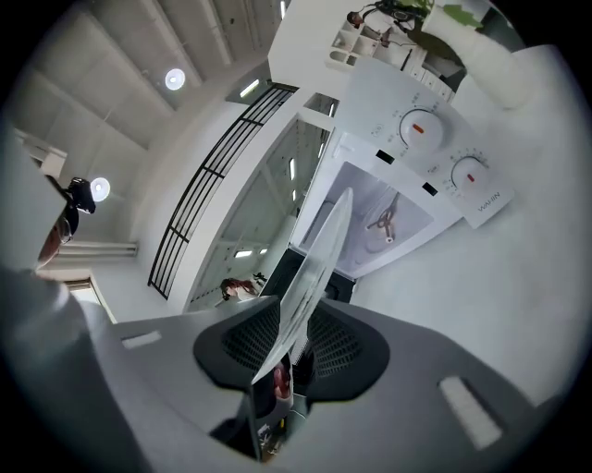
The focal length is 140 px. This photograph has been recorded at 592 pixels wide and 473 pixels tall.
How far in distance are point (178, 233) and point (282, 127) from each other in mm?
3253

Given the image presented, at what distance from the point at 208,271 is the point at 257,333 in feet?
12.023

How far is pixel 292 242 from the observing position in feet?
1.293

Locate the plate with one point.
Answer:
(319,267)

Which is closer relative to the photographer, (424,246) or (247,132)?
(424,246)

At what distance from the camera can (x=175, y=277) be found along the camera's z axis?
238.8 centimetres

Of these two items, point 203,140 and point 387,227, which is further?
point 203,140

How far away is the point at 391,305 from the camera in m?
0.234

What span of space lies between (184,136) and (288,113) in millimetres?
2736

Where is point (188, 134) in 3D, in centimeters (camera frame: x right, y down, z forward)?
(-281.2, -258.5, 262.2)

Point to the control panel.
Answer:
(444,167)

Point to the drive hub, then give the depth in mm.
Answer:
[385, 222], 346 mm

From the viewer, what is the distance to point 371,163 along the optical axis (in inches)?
6.33

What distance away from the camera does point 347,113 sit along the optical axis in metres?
0.107

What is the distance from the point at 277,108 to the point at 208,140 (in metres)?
1.860

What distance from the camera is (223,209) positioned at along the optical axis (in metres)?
2.482

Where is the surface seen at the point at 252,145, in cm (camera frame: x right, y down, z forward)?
(-89.2, -180.2, 250.5)

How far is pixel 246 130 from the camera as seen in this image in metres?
2.718

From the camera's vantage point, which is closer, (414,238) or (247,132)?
(414,238)

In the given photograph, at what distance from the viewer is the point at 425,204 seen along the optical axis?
160mm
